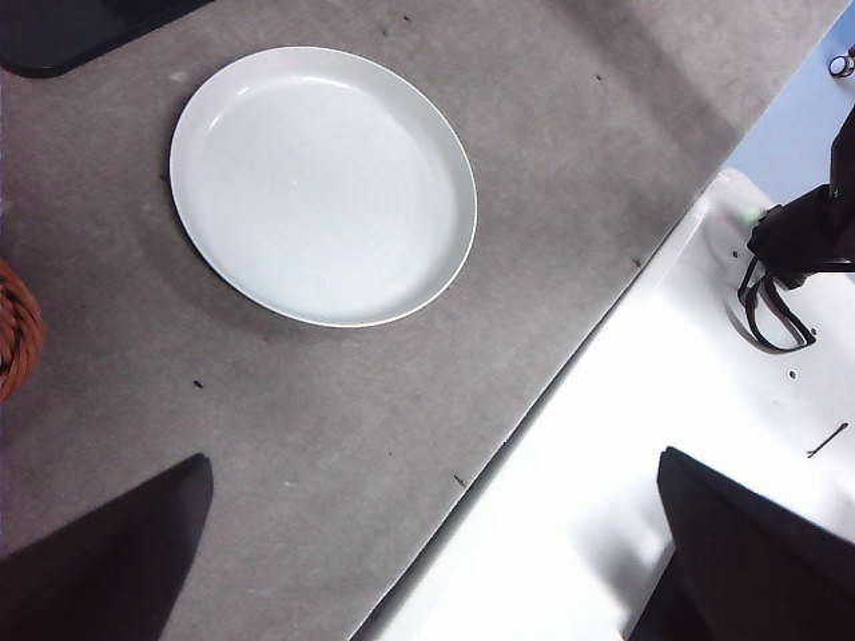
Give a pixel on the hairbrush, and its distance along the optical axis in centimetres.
Hairbrush not visible.
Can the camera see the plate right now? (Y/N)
Y.
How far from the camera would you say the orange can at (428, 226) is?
No orange can visible.
